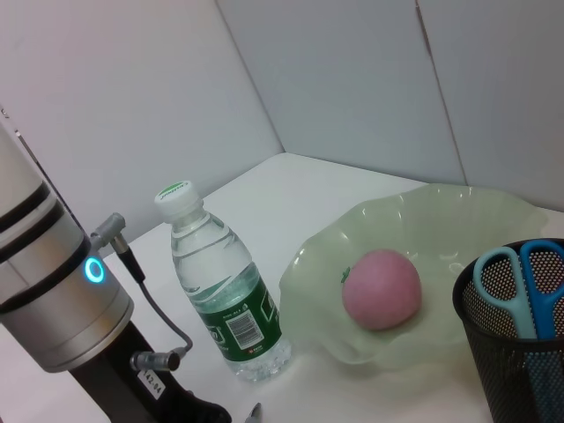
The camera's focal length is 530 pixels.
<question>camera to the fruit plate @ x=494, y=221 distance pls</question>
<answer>45.8 centimeters</answer>
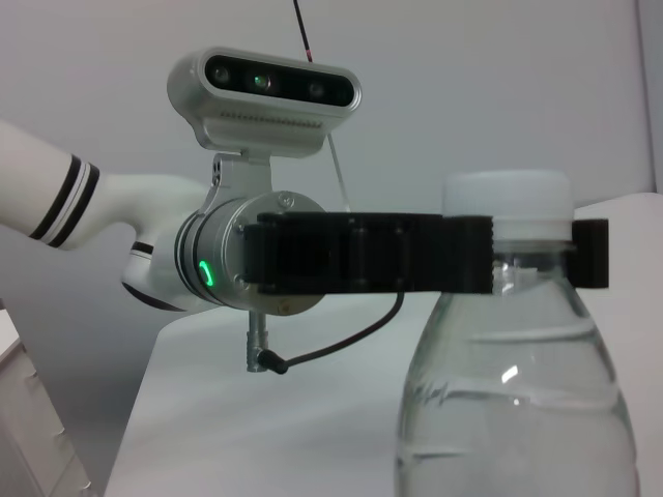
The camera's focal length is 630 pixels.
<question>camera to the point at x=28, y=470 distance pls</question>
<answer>140.2 centimeters</answer>
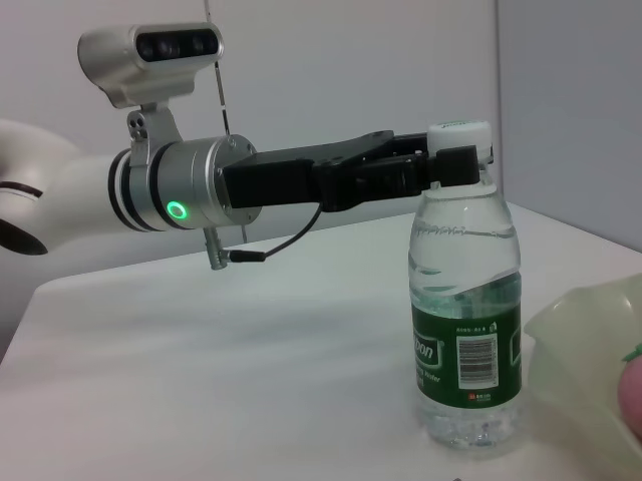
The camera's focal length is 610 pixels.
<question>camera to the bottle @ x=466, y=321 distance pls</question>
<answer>32.2 centimeters</answer>
